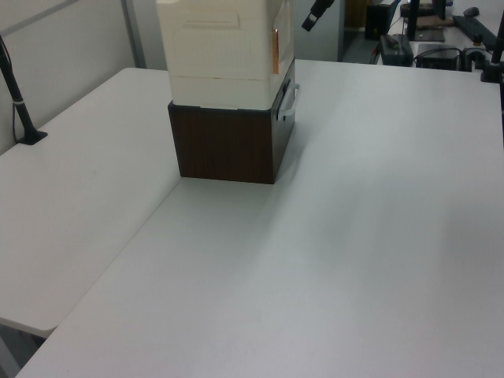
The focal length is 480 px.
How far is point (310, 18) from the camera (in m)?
1.034
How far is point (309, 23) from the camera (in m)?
1.040
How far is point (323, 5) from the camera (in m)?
0.987
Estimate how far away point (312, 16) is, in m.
1.031
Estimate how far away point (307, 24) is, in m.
1.044
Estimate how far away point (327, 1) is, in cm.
97.9
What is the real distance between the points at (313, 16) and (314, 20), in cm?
0.9
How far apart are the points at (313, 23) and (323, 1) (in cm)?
6.5
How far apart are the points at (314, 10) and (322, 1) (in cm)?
2.8
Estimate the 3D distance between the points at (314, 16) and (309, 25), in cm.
2.2
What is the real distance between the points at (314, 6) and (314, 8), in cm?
0.3
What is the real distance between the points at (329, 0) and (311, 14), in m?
0.063
